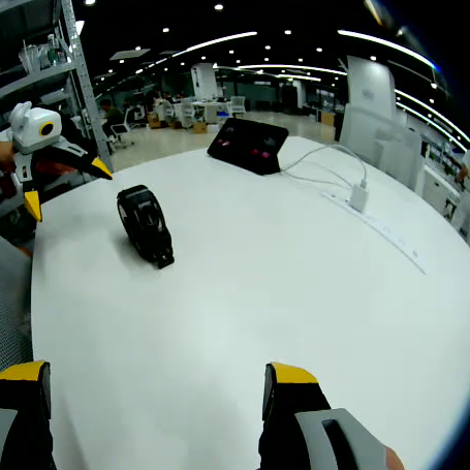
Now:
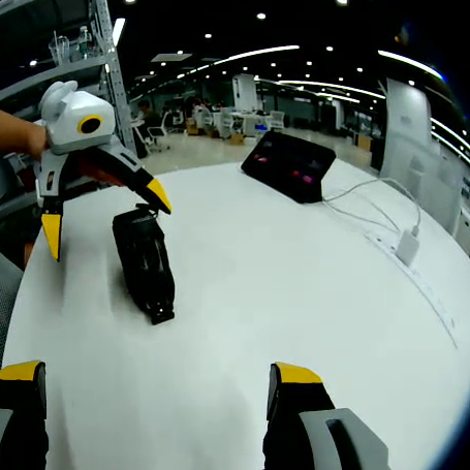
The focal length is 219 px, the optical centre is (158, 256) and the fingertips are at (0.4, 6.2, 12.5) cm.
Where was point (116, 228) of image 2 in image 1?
[120, 201]
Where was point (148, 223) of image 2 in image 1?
[147, 193]
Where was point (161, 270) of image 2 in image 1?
[160, 226]
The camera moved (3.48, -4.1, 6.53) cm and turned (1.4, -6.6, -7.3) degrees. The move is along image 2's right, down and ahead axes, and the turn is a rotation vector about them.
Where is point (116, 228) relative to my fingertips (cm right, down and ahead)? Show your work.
Same point in image 1: (120, 201)
Lens distortion: small
Without the rotation = (120, 201) rotated by (-1.4, 6.6, 7.3) degrees = (152, 205)
Disparity in x = 152 - 116 = 36 px
Pixels from centre = 152 - 158 = -6 px
Depth = (focal length · move right - pixels from centre · move ahead) / disparity = (219 · 3.48 - (-6) · 6.53) / 36 = (762.12 - (-39.18)) / 36 = 801.3 / 36 = 22.3 cm
Right of the camera = (x - centre x) · depth / focal length = (116 - 158) · 22.3 / 219 = -4.3 cm
Down from the camera = (y - centre y) · depth / focal length = (228 - 256) · 22.3 / 219 = -2.9 cm
From the fingertips = (right, down, depth) - fingertips = (-4.3, -2.9, 22.3) - (0.4, 6.2, 12.5) = (-4.7, -9.1, 9.8) cm
Between the fingers? no
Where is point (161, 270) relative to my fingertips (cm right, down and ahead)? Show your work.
Same point in image 1: (160, 226)
Lens distortion: small
Without the rotation = (160, 226) rotated by (-1.4, 6.6, 7.3) degrees = (189, 233)
Disparity in y = 233 - 270 = -37 px
Pixels from centre = 233 - 256 = -23 px
Depth = (focal length · move down - pixels from centre · move ahead) / disparity = (219 · (-4.1) - (-23) · 6.53) / (-37) = (-897.9 - (-150.19)) / (-37) = -747.71 / (-37) = 20.2 cm
Right of the camera = (x - centre x) · depth / focal length = (161 - 158) · 20.2 / 219 = 0.3 cm
Down from the camera = (y - centre y) · depth / focal length = (270 - 256) · 20.2 / 219 = 1.3 cm
From the fingertips = (right, down, depth) - fingertips = (0.3, 1.3, 20.2) - (0.4, 6.2, 12.5) = (-0.1, -4.9, 7.7) cm
Between the fingers? no
